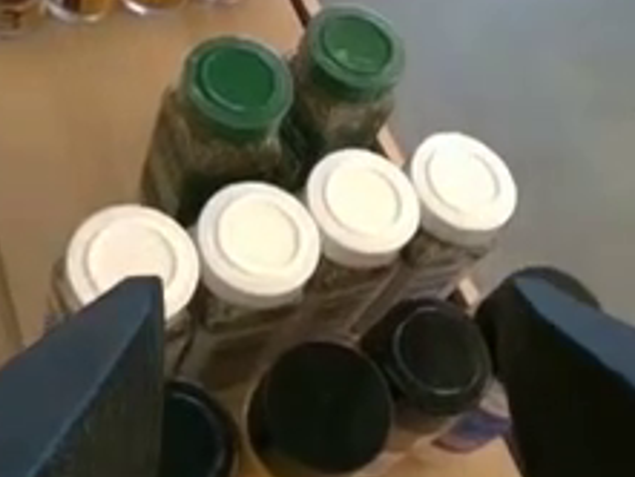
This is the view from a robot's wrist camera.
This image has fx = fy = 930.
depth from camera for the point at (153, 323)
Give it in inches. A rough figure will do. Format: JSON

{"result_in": 4}

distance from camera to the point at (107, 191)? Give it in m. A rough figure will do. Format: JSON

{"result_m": 0.44}

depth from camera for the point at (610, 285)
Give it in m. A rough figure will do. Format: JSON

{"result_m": 1.61}

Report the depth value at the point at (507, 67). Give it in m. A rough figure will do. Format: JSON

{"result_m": 1.81}

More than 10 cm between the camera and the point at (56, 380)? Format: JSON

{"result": false}

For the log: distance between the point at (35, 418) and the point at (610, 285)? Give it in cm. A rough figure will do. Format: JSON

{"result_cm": 163}

